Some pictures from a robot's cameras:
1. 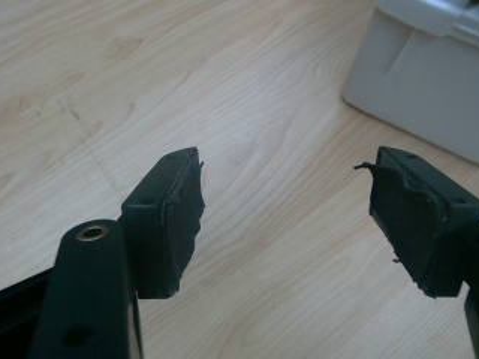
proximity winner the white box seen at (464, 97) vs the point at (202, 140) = the white box seen at (464, 97)
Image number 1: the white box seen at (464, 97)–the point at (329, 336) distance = 20 centimeters
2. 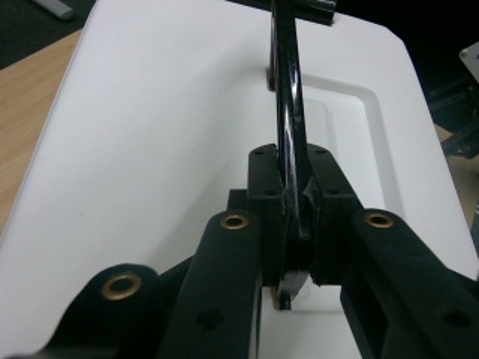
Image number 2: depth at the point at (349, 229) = 8 centimeters
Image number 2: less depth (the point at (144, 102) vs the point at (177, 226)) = the point at (177, 226)
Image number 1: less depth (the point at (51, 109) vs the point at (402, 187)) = the point at (402, 187)
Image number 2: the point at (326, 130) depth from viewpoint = 23 centimeters
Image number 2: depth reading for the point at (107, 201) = 16 centimeters
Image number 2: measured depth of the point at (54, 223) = 14 centimeters
